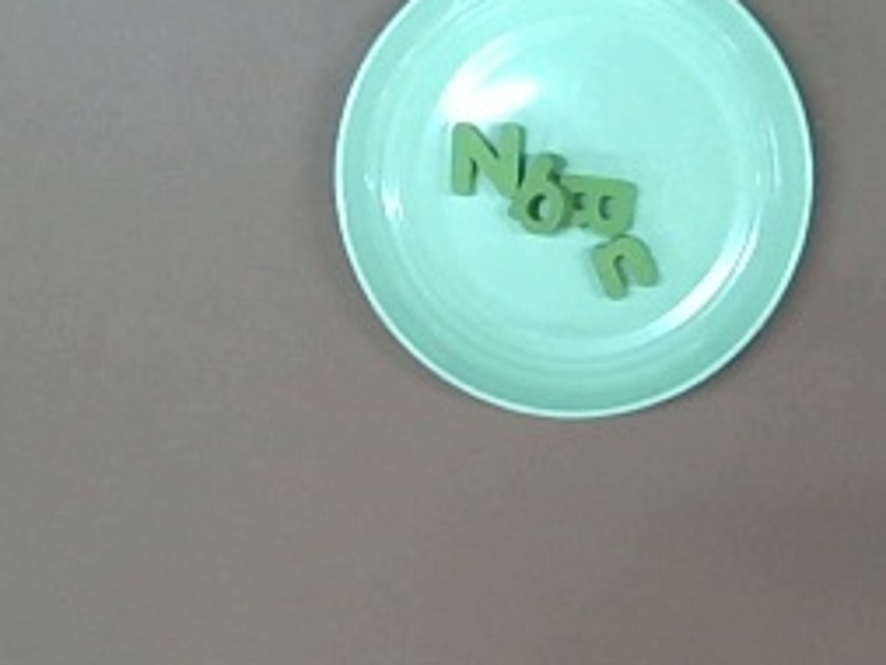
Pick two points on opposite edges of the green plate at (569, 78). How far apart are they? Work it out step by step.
Physical span ≈ 19.8 cm
Opposite edges: (337, 176), (810, 176)
Span in the image = 810 - 337 = 473 px
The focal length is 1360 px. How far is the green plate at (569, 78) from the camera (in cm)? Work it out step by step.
Depth = focal length × physical span / span in the image = 1360 × 19.8 / 473 = 56.9 cm
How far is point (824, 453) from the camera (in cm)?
61.0
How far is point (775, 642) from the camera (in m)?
0.628
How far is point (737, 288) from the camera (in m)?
0.583
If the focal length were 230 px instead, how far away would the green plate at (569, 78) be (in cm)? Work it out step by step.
Depth = focal length × physical span / span in the image = 230 × 19.8 / 473 = 9.6 cm
